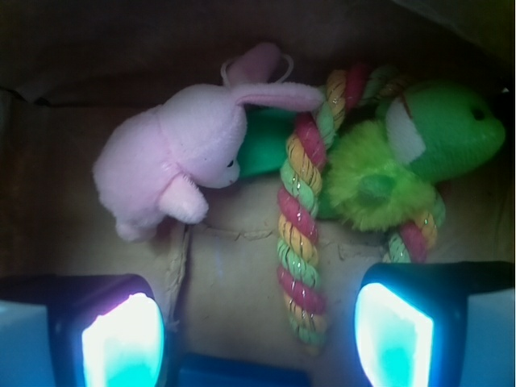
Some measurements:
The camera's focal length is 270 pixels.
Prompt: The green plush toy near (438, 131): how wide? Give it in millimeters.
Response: 38 mm.

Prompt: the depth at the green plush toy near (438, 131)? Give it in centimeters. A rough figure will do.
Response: 8 cm.

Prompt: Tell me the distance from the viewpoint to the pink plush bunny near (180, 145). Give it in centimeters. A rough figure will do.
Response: 9 cm.

